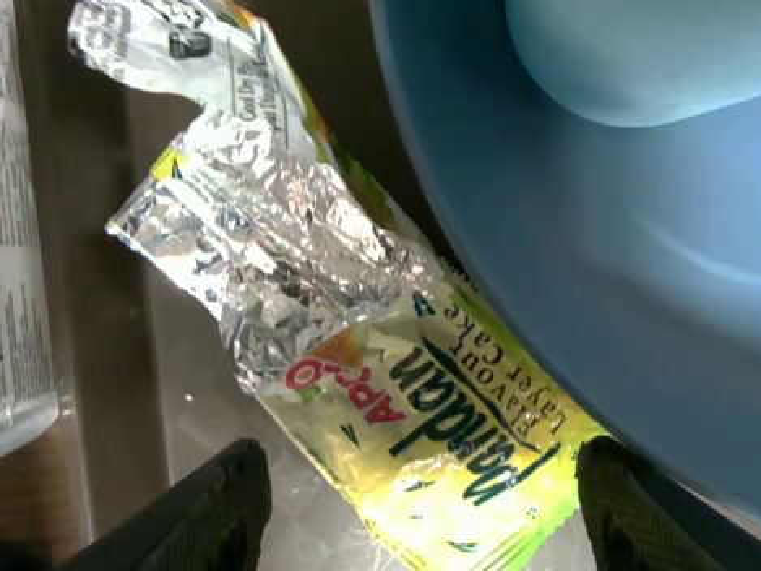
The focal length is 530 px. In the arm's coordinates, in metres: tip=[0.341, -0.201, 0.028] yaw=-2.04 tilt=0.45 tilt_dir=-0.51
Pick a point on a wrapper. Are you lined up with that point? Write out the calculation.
Wrapper: at (385, 367)
Going straight down, the gripper lands at: (413, 434)
Error right in the image ≈ -0.006 m
Error up in the image ≈ 0.014 m
Image right, in the arm's axes = (cos(yaw), sin(yaw)) = (cos(-2.04), sin(-2.04)) = (-0.452, -0.892)
Image up, in the arm's axes = (-sin(yaw), cos(yaw)) = (0.892, -0.452)
Move = error right × image right + error up × image up = -0.006 × (-0.452, -0.892) + 0.014 × (0.892, -0.452) = (0.015, -0.001) m
Goal = tip + move = (0.341, -0.201) + (0.015, -0.001) = (0.356, -0.202) m
Distance to move = √(0.015² + (-0.001)²) = 0.015 m
Lined up (within 0.02 m)? 0.015 < 0.02, so yes
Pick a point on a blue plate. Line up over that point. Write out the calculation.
Blue plate: at (698, 252)
Going straight down, the gripper lands at: (413, 434)
Error right in the image ≈ 0.067 m
Error up in the image ≈ 0.041 m
Image right, in the arm's axes = (cos(yaw), sin(yaw)) = (cos(-2.04), sin(-2.04)) = (-0.452, -0.892)
Image up, in the arm's axes = (-sin(yaw), cos(yaw)) = (0.892, -0.452)
Move = error right × image right + error up × image up = 0.067 × (-0.452, -0.892) + 0.041 × (0.892, -0.452) = (0.006, -0.078) m
Goal = tip + move = (0.341, -0.201) + (0.006, -0.078) = (0.347, -0.279) m
Distance to move = √(0.006² + (-0.078)²) = 0.078 m
Lined up already (within 0.02 m)? 0.078 ≥ 0.02, so no
